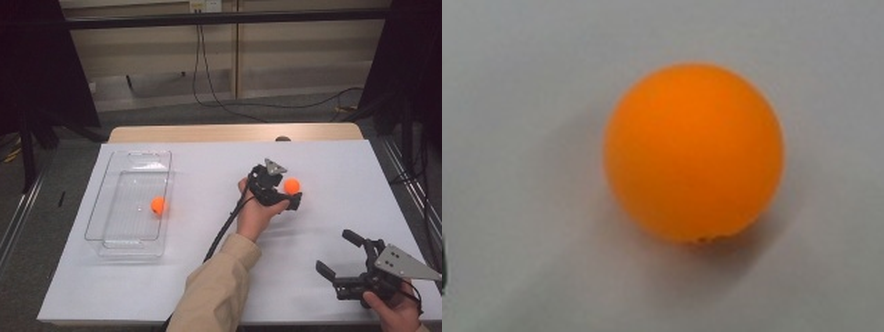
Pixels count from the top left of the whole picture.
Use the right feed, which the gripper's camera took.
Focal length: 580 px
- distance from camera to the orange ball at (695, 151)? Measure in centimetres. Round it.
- About 12 centimetres.
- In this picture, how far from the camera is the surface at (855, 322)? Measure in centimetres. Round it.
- About 14 centimetres.
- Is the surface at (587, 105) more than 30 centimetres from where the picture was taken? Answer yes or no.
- No.
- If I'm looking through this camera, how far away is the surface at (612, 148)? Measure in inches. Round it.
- About 5 inches.
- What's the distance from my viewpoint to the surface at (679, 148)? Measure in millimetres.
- About 117 millimetres.
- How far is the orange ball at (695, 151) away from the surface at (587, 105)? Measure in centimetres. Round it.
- About 6 centimetres.
